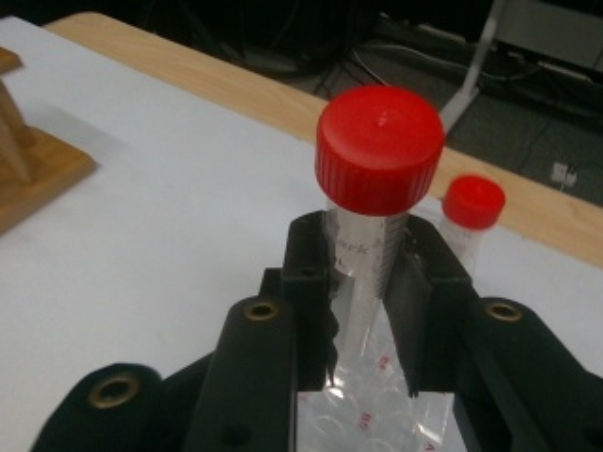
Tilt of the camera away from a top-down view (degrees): 41
